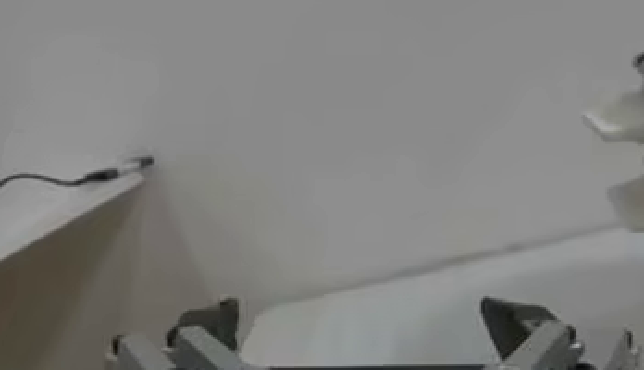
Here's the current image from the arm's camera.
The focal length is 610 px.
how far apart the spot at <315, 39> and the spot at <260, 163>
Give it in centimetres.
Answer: 16.3 centimeters
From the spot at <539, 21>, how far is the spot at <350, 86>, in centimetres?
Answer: 22.2 centimeters
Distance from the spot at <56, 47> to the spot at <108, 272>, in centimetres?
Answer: 29.3 centimeters
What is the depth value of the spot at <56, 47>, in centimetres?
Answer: 74.4 centimeters
